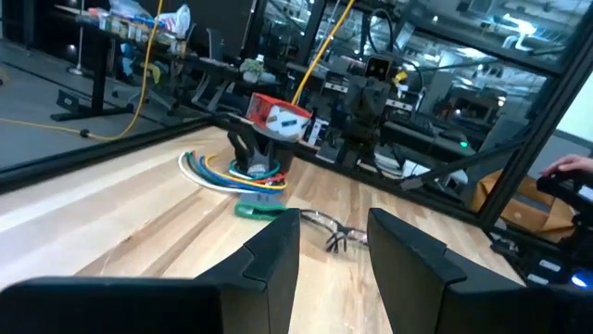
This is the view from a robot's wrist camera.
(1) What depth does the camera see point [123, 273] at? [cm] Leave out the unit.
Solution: 28.4
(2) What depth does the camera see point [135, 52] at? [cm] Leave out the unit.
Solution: 330.1
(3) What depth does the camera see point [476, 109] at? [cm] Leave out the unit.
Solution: 339.2
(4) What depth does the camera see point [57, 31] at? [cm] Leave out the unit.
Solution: 403.7
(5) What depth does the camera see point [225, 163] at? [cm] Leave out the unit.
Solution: 58.7
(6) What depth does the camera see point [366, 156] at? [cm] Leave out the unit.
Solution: 78.2
